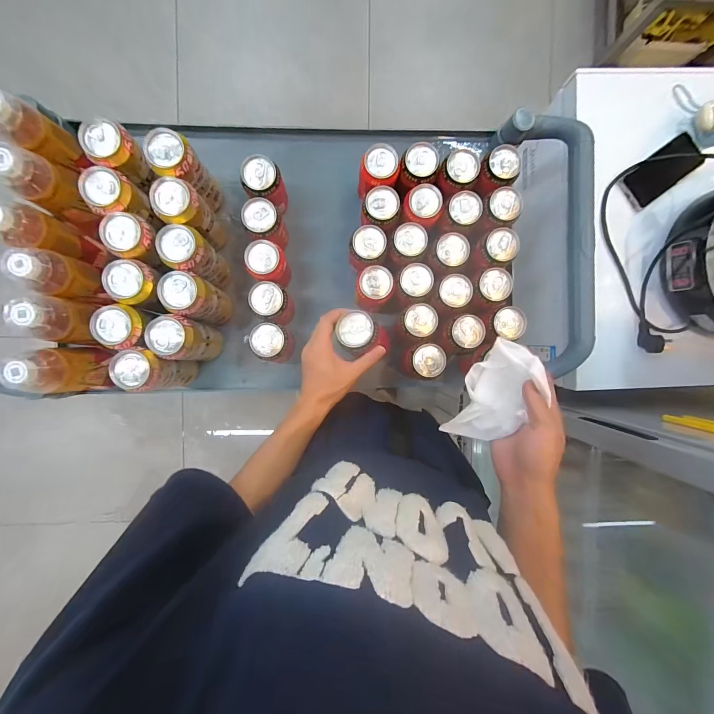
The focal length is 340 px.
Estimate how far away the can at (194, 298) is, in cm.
55.6
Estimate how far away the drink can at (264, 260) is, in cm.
59.8
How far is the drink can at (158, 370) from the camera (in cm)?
54.8
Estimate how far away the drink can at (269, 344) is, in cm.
59.9
